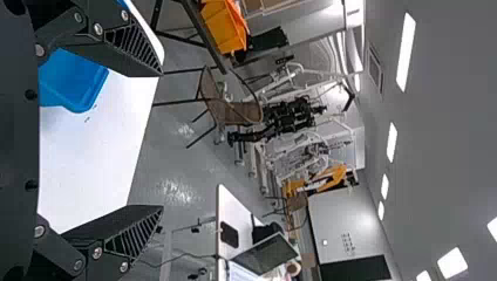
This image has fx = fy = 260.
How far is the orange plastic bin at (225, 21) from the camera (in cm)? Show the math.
True size ~ 18.5 cm
Edge pixels: (211, 31), (240, 16)
Size in the image = sqrt((240 - 211)**2 + (31 - 16)**2) = 33 px
Distance from the camera = focal length * true size / size in the image = 260 * 18.5 / 33 = 145.8 cm
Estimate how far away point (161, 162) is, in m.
2.039
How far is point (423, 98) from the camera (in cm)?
353.8
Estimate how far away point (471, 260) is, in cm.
331.7
